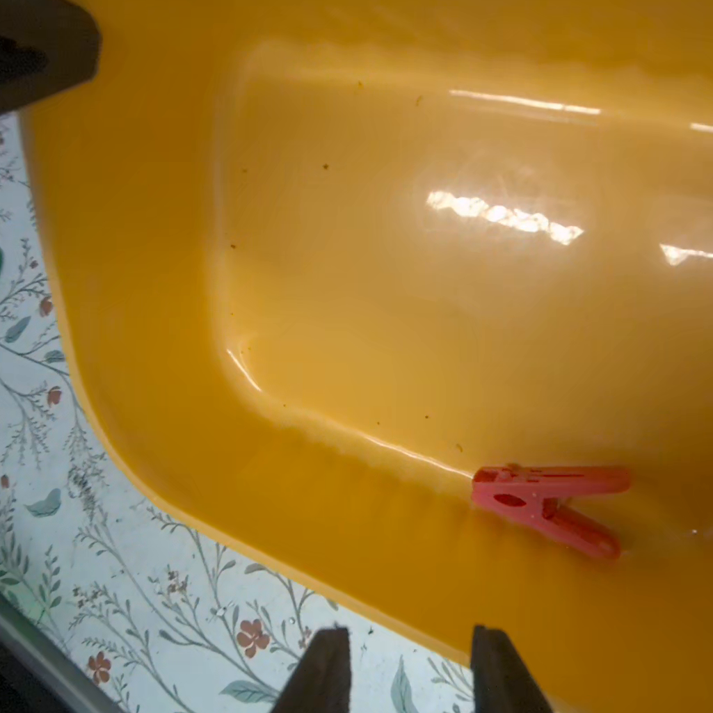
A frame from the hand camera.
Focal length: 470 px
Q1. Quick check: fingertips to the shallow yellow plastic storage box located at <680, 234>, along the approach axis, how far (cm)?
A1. 8.0 centimeters.

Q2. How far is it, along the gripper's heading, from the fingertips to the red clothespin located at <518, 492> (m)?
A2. 0.074 meters.

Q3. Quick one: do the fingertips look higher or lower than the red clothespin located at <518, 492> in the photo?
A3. Lower.

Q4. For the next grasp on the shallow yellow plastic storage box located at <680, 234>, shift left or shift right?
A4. Right.

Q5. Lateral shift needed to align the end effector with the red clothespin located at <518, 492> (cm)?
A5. Right by 3.9 centimeters.

